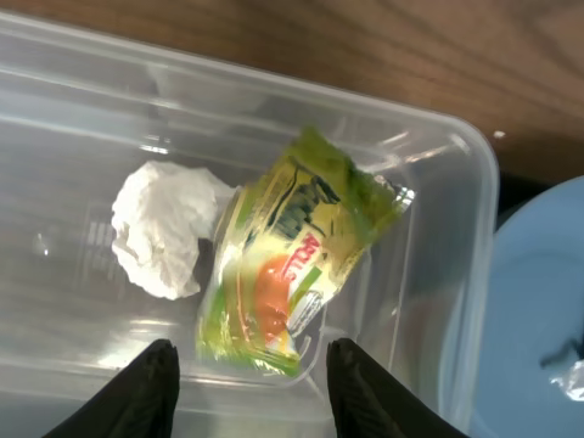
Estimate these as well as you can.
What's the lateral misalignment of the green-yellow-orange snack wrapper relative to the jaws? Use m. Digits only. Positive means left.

-0.032

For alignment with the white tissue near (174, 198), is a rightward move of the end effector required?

No.

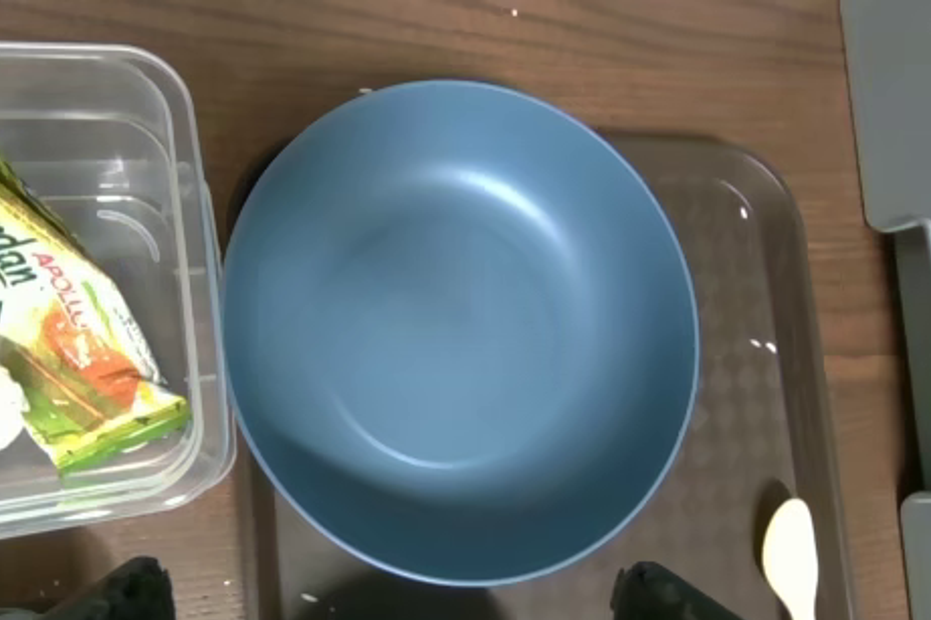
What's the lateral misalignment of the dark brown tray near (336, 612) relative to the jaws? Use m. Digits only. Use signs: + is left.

0.024

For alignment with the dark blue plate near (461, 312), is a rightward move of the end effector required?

Yes.

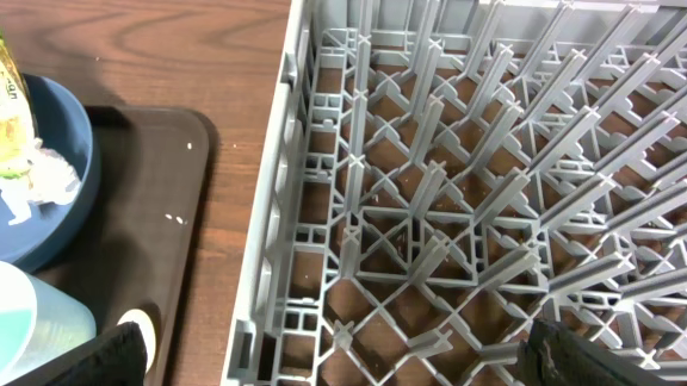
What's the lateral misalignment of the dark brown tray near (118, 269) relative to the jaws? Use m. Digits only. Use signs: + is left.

0.173

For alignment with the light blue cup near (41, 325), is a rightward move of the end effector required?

No.

